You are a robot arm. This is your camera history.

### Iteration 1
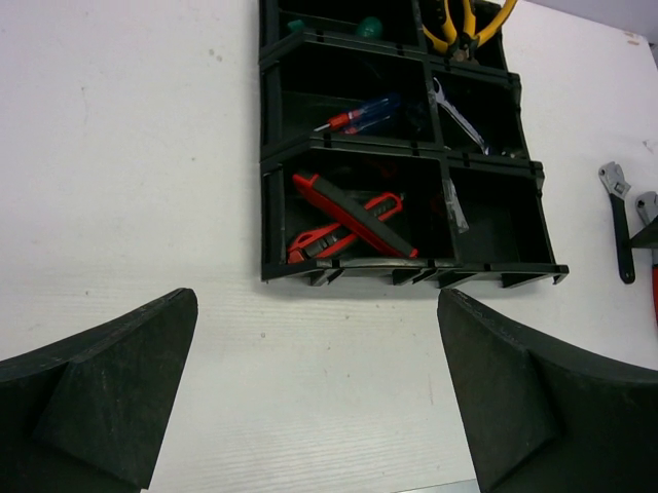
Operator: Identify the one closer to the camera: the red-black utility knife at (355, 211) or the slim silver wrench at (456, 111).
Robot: red-black utility knife

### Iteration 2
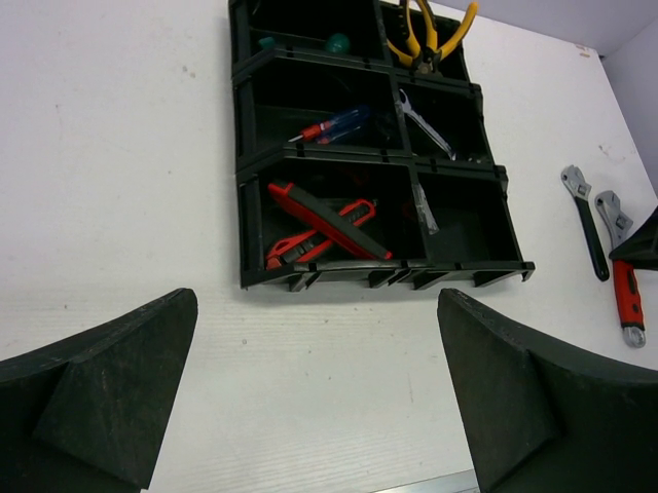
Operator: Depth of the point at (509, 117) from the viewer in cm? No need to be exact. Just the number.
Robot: 64
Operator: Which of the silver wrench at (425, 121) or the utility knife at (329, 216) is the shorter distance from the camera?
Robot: utility knife

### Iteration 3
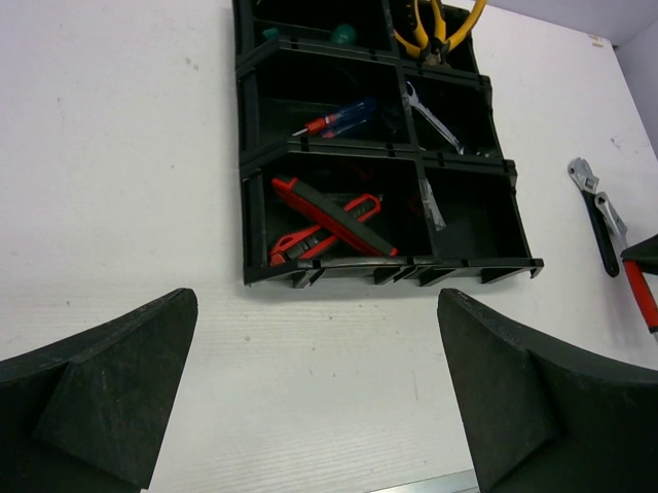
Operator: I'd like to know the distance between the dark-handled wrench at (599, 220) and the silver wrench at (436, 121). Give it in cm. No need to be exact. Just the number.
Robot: 31
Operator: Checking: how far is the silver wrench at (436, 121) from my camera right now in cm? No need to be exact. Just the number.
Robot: 49
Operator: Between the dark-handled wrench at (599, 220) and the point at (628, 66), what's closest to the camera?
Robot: dark-handled wrench at (599, 220)

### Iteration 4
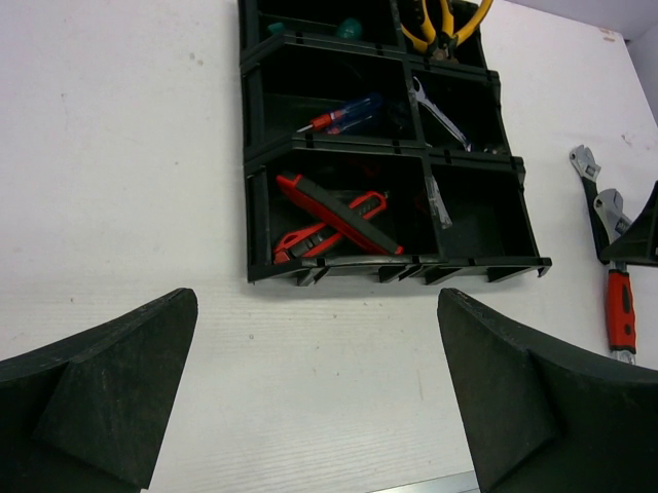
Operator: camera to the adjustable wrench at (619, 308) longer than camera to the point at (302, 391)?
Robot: yes
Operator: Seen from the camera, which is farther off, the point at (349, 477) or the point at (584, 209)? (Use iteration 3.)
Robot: point at (584, 209)

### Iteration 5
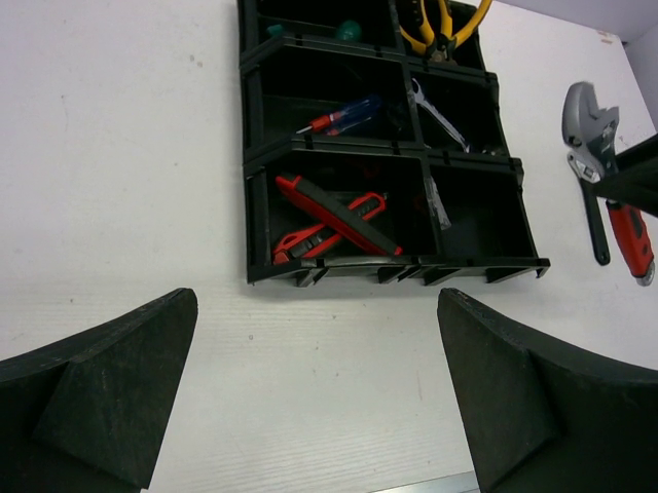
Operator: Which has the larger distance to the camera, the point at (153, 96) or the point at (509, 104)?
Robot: point at (509, 104)
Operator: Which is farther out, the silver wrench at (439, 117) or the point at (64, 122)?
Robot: silver wrench at (439, 117)
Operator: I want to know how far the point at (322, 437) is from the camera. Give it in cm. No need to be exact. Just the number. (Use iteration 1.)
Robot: 36
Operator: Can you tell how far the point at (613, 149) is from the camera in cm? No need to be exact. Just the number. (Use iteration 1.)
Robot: 62
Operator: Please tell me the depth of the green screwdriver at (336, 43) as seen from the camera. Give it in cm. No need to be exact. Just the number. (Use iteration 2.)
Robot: 50
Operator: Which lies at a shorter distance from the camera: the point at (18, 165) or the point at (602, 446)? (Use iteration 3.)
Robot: point at (602, 446)
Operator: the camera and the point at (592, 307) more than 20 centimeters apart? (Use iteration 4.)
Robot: yes
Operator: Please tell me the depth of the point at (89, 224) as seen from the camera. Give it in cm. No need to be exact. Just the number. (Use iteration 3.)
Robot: 36
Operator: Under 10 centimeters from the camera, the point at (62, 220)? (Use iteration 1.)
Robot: no
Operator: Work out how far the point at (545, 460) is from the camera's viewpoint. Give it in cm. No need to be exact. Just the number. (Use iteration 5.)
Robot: 8
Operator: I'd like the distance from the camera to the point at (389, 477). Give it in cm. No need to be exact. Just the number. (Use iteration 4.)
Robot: 37
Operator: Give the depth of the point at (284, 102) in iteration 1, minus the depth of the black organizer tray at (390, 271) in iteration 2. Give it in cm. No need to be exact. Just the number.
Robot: 7
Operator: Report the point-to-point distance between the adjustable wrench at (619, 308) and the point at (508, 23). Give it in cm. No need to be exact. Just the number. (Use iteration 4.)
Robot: 49
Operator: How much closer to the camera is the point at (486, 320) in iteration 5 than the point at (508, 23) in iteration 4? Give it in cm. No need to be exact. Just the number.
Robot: 56
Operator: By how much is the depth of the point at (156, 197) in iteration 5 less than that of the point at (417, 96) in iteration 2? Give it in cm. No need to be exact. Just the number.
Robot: 11
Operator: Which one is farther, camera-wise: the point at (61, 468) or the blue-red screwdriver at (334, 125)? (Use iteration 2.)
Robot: blue-red screwdriver at (334, 125)
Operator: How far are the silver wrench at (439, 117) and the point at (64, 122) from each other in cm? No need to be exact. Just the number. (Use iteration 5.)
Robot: 40
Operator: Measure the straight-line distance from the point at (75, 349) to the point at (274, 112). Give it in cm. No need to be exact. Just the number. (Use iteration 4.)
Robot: 40
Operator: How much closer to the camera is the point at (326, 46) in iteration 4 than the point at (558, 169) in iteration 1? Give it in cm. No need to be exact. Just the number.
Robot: 16
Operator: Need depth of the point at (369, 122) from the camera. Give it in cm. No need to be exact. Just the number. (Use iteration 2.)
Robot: 49
